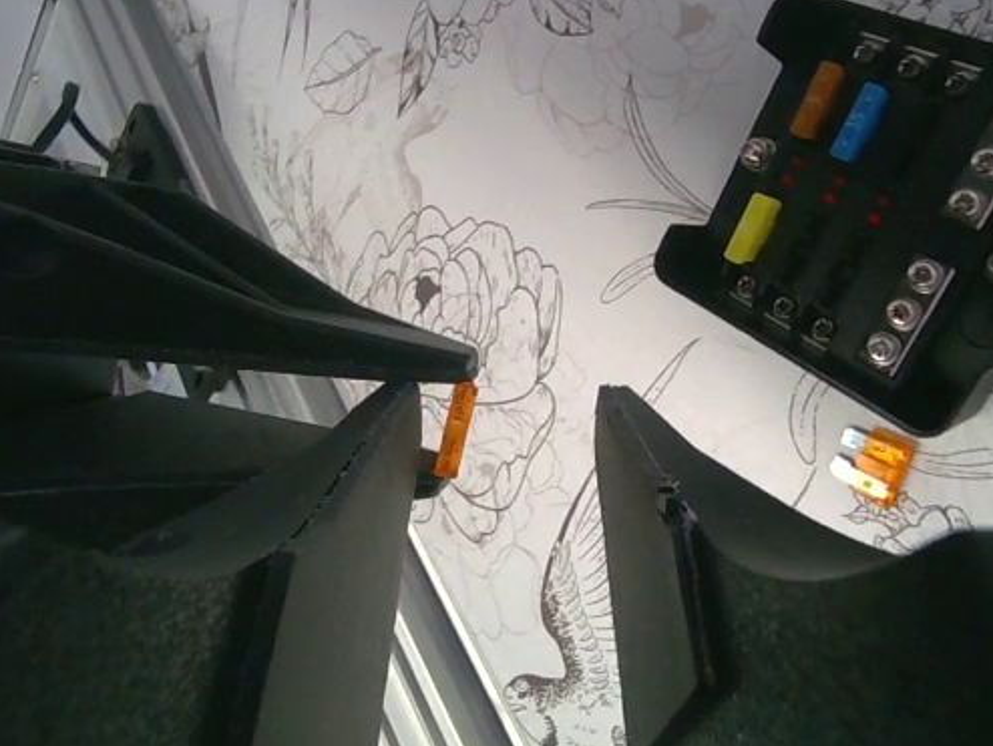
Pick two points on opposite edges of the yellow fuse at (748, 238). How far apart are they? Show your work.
Physical span ~ 2.0 cm
Opposite edges: (737, 264), (769, 195)
Span in the image = sqrt((769 - 737)**2 + (264 - 195)**2) = 76 px
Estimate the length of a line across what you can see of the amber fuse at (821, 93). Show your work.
Physical span ~ 2.0 cm
Opposite edges: (801, 137), (836, 62)
Span in the image = sqrt((836 - 801)**2 + (137 - 62)**2) = 83 px
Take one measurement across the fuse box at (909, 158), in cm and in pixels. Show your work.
Physical span ~ 8.6 cm
Opposite edges: (788, 358), (982, 40)
Span in the image = sqrt((982 - 788)**2 + (358 - 40)**2) = 373 px
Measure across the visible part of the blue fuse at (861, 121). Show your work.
Physical span ~ 1.9 cm
Opposite edges: (842, 159), (882, 84)
Span in the image = sqrt((882 - 842)**2 + (159 - 84)**2) = 85 px
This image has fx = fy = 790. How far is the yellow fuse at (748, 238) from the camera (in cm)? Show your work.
Distance from the camera = focal length * physical span / span in the image = 790 * 2.0 / 76 = 20.8 cm
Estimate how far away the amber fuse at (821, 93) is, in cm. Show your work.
Distance from the camera = focal length * physical span / span in the image = 790 * 2.0 / 83 = 19.0 cm
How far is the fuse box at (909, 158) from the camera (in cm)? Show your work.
Distance from the camera = focal length * physical span / span in the image = 790 * 8.6 / 373 = 18.2 cm
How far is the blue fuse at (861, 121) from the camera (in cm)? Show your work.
Distance from the camera = focal length * physical span / span in the image = 790 * 1.9 / 85 = 17.7 cm
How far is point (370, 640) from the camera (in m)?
0.100
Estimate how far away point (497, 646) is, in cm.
31.2
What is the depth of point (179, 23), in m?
0.501
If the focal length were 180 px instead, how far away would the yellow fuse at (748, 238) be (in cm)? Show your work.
Distance from the camera = focal length * physical span / span in the image = 180 * 2.0 / 76 = 4.7 cm
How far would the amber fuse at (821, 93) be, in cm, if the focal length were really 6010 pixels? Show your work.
Distance from the camera = focal length * physical span / span in the image = 6010 * 2.0 / 83 = 144.8 cm
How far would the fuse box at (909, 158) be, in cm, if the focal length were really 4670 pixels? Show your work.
Distance from the camera = focal length * physical span / span in the image = 4670 * 8.6 / 373 = 107.7 cm
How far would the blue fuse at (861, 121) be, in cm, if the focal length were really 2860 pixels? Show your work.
Distance from the camera = focal length * physical span / span in the image = 2860 * 1.9 / 85 = 63.9 cm
